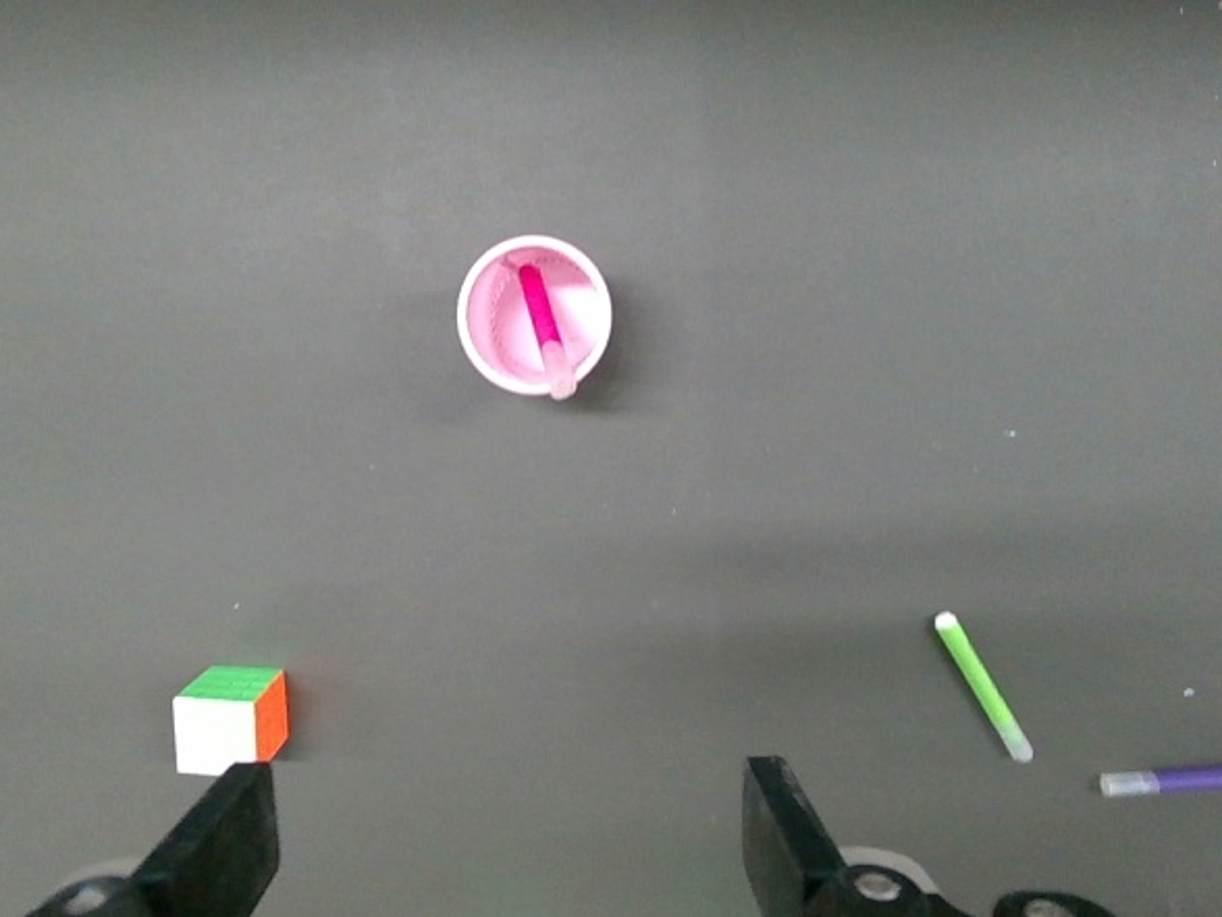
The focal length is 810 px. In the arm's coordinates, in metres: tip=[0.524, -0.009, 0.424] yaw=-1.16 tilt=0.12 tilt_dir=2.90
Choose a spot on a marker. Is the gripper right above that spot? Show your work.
Marker: at (541, 329)
Going straight down, the gripper lands at: (592, 485)
Offset right in the image ≈ -0.027 m
Offset up in the image ≈ 0.109 m
Image right, in the arm's axes = (cos(yaw), sin(yaw)) = (cos(-1.16), sin(-1.16)) = (0.399, -0.917)
Image up, in the arm's axes = (-sin(yaw), cos(yaw)) = (0.917, 0.399)
Move = offset right · image right + offset up · image up = -0.027 · (0.399, -0.917) + 0.109 · (0.917, 0.399) = (0.089, 0.068) m
New position = tip + move = (0.524, -0.009) + (0.089, 0.068) = (0.613, 0.059) m
Length of the move = √(0.089² + 0.068²) = 0.112 m
Lined up (within 0.02 m)? 0.112 ≥ 0.02, so no
